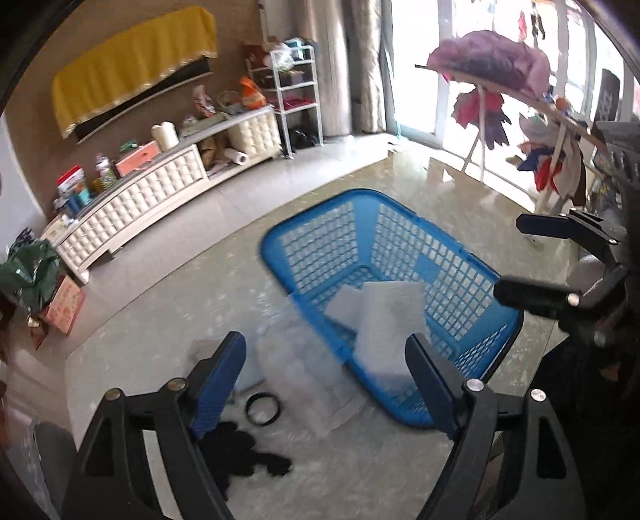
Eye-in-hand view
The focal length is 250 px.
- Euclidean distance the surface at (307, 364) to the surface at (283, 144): 168.5 centimetres.
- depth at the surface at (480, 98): 54.7 centimetres.
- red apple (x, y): Not in the image.
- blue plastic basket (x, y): (460, 277)
